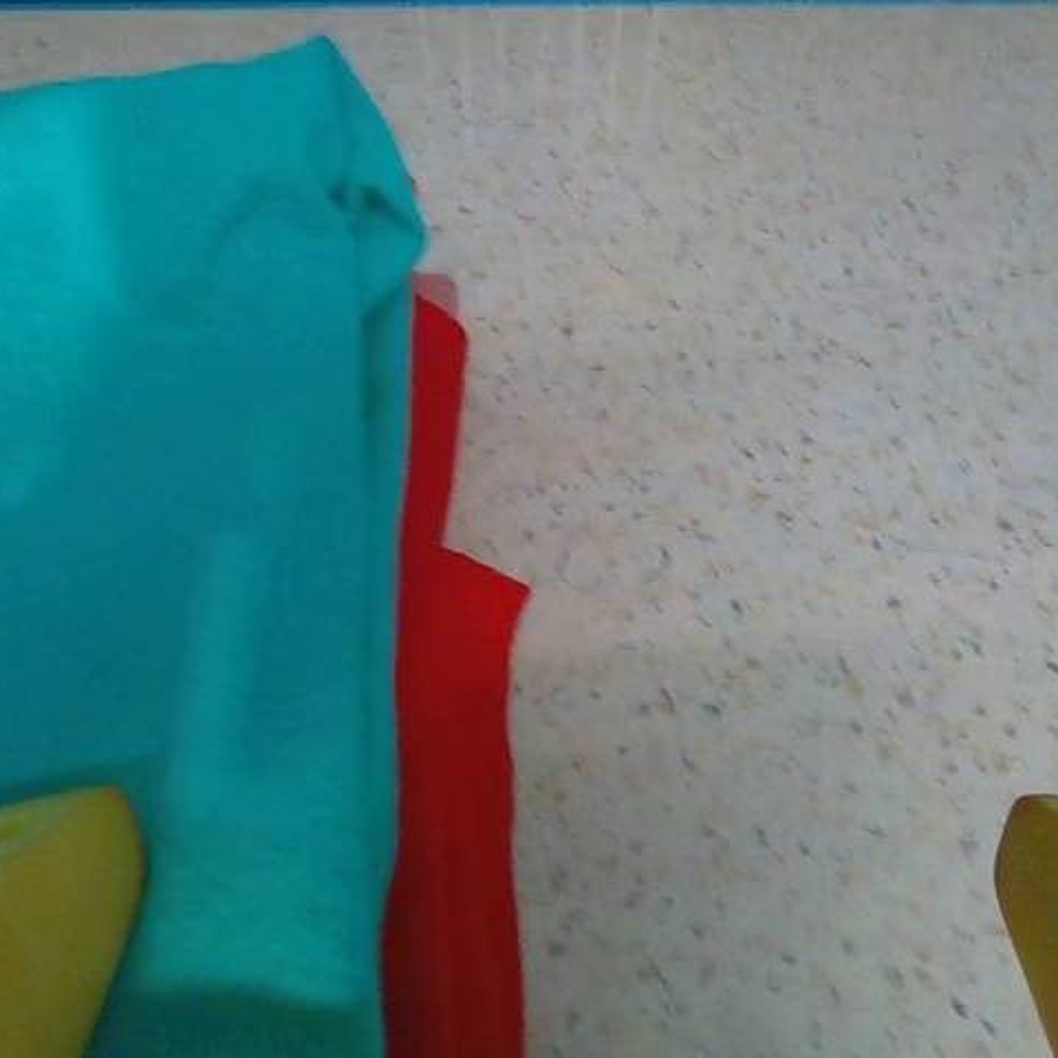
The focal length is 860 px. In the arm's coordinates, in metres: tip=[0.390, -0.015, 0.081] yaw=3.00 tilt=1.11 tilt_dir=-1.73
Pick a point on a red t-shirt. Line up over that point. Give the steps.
Red t-shirt: pixel (455, 772)
Where the gripper would land: (547, 963)
Offset right in the picture ~ -0.015 m
Offset up in the picture ~ 0.023 m
Picture right, in the arm's axes = (cos(yaw), sin(yaw)) = (cos(3.00), sin(3.00)) = (-0.990, 0.141)
Picture up, in the arm's axes = (-sin(yaw), cos(yaw)) = (-0.141, -0.990)
Move = offset right * picture right + offset up * picture up = -0.015 * (-0.990, 0.141) + 0.023 * (-0.141, -0.990) = (0.012, -0.025) m
Target = tip + move = (0.390, -0.015) + (0.012, -0.025) = (0.402, -0.040) m
Distance to move = sqrt(0.012**2 + (-0.025)**2) = 0.028 m
Lined up already (within 0.02 m)? 0.028 >= 0.02, so no
